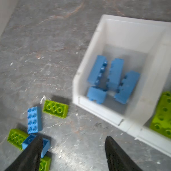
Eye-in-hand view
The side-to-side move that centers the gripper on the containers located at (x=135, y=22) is 11.0 cm right.
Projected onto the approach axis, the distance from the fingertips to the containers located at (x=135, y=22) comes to 13.3 cm.
